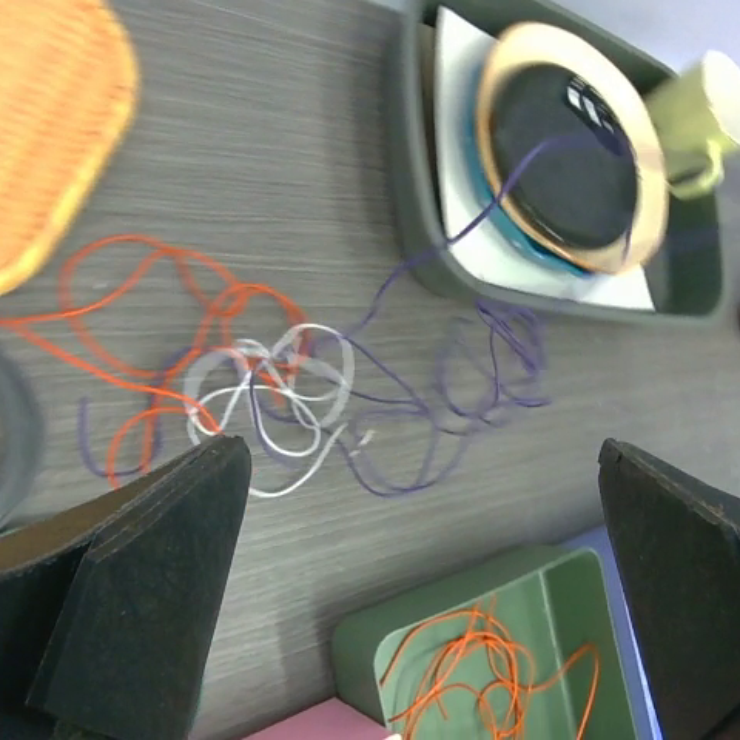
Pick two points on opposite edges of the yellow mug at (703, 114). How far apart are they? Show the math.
Physical size ≈ 9.6 cm
Edge pixels: (690, 68), (722, 177)
Apparent size = √((722 - 690)² + (177 - 68)²) = 114 px
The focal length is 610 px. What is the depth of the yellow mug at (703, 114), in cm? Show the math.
Depth = focal length × physical size / apparent size = 610 × 9.6 / 114 = 51.4 cm
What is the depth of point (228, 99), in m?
0.375
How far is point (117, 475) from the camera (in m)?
0.308
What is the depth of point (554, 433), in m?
0.491
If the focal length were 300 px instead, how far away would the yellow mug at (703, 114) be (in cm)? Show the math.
Depth = focal length × physical size / apparent size = 300 × 9.6 / 114 = 25.3 cm
